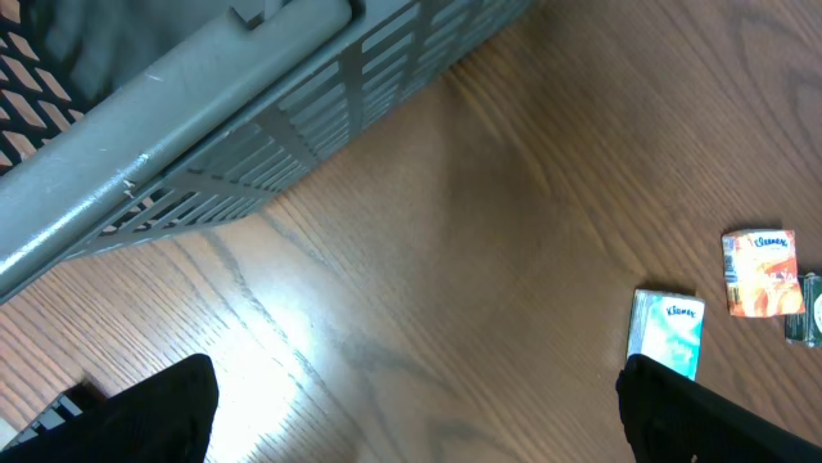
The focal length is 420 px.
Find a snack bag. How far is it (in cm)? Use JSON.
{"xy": [760, 250], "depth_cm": 35.4}
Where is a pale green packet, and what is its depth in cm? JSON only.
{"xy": [665, 314], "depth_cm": 34.4}
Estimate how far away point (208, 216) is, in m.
0.245
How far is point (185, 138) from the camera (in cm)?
11.2
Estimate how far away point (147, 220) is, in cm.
17.2
